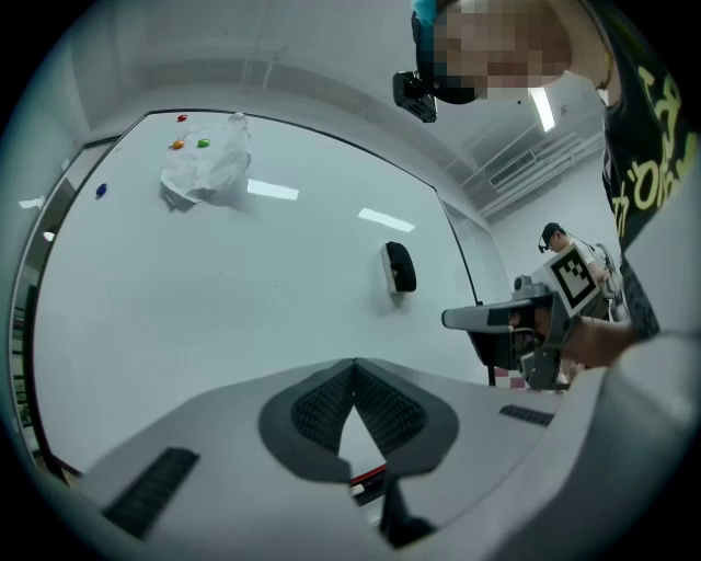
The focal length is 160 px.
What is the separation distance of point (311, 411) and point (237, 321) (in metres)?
0.18

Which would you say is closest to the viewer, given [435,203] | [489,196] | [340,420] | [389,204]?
[340,420]

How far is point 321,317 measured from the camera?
0.24 metres

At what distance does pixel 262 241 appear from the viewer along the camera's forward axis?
0.24 metres

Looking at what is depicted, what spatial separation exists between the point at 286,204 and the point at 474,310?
0.33 m

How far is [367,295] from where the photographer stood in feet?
0.97

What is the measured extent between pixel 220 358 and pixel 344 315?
18.6 cm

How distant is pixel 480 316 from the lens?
13.8 cm

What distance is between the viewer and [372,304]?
0.963ft

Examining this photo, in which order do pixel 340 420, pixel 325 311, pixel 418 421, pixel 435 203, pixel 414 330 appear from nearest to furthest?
pixel 418 421
pixel 340 420
pixel 325 311
pixel 414 330
pixel 435 203

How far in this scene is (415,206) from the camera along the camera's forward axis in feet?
1.64

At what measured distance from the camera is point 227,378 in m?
0.16

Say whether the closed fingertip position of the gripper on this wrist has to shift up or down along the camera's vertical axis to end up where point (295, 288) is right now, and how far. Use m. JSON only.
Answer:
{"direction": "up", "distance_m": 0.039}

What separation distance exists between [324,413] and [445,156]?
3.58m

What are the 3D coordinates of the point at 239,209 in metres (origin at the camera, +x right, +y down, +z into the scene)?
(-0.188, -0.116, 0.232)

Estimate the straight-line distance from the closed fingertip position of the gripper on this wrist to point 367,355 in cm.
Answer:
16.3

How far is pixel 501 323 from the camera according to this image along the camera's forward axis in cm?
12.6

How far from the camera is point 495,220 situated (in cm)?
265.6

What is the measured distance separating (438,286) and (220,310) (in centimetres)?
46.2

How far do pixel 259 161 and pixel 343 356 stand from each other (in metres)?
0.41

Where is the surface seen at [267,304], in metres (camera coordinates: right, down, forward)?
(-0.117, 0.034, 0.213)

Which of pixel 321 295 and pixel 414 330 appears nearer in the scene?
pixel 321 295

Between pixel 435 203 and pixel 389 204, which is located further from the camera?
pixel 435 203

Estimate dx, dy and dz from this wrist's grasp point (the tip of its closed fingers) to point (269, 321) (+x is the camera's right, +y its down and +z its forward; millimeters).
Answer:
(-120, 4, 97)

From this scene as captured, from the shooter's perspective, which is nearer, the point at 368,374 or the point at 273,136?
the point at 368,374

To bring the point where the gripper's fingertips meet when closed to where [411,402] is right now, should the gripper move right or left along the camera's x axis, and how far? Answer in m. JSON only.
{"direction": "right", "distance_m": 0.018}

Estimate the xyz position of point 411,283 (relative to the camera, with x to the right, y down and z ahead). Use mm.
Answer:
(116, 8, 315)
